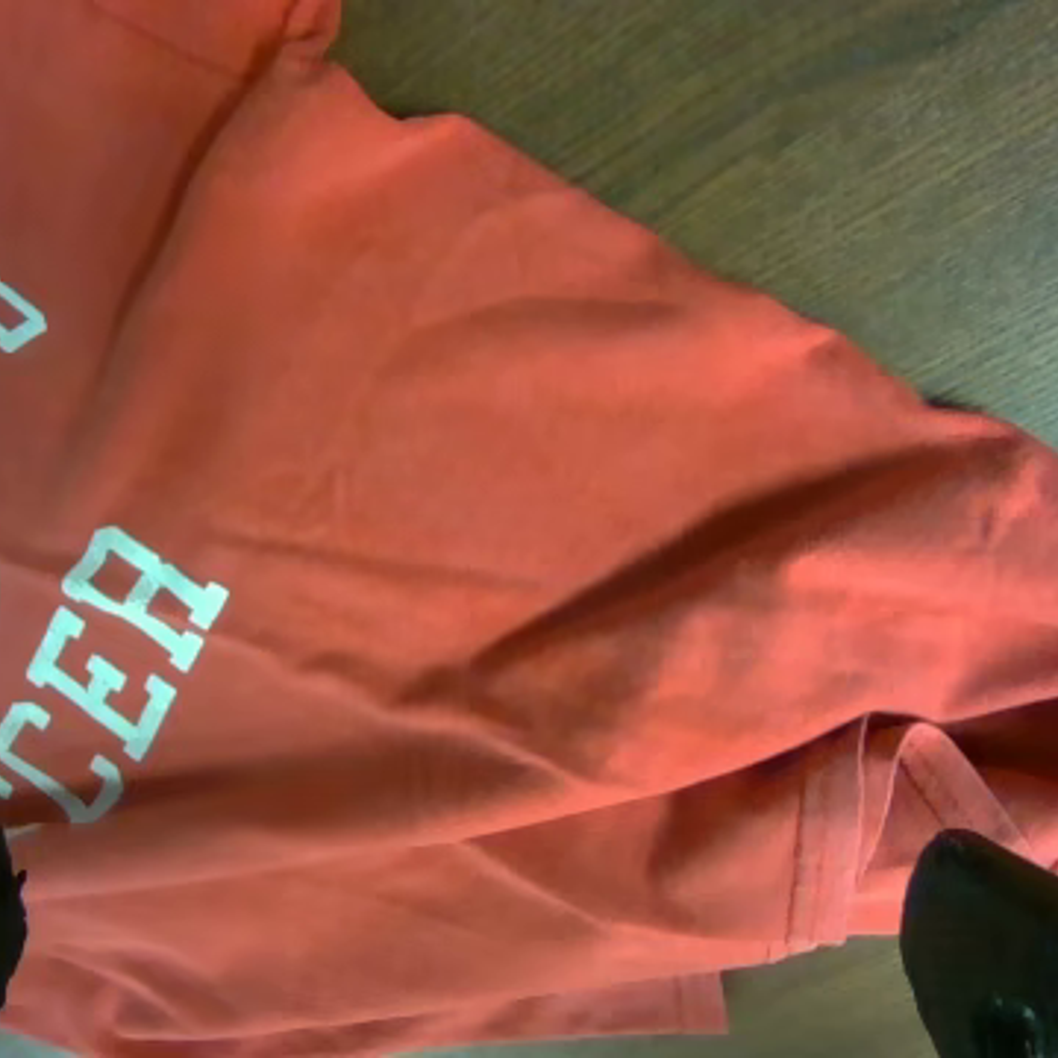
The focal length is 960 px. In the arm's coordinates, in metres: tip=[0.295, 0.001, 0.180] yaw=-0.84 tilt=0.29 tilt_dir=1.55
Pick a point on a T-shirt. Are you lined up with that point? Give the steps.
T-shirt: at (192, 495)
Spot straight below the gripper: (607, 502)
Offset right in the picture ≈ -0.130 m
Offset up in the picture ≈ -0.003 m
Picture right, in the arm's axes = (cos(yaw), sin(yaw)) = (cos(-0.84), sin(-0.84)) = (0.667, -0.745)
Picture up, in the arm's axes = (-sin(yaw), cos(yaw)) = (0.745, 0.667)
Move = offset right × picture right + offset up × picture up = -0.130 × (0.667, -0.745) + (-0.003) × (0.745, 0.667) = (-0.089, 0.095) m
New position = tip + move = (0.295, 0.001) + (-0.089, 0.095) = (0.206, 0.096) m
Length of the move = √((-0.089)² + 0.095²) = 0.130 m
Lined up (within 0.02 m)? 0.130 ≥ 0.02, so no
